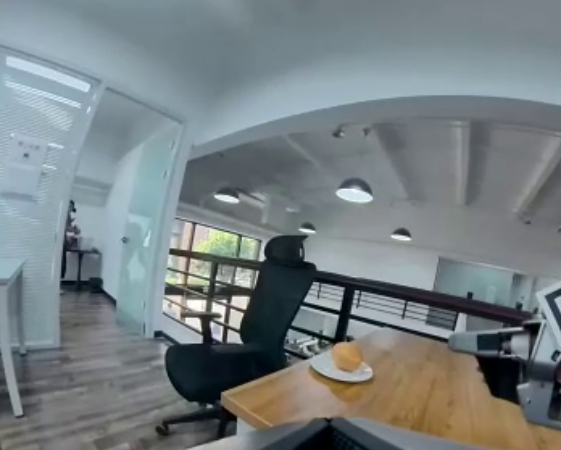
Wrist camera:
### Estimate the camera's range to the surface at column 268, row 220. Use metres. Just the number.
5.94

### Along the viewing direction, how far away is the surface at column 360, row 286 (metres)? Just the number.
1.27

### Pick the nearer of the surface at column 397, row 375 and the surface at column 220, row 434.
surface at column 397, row 375

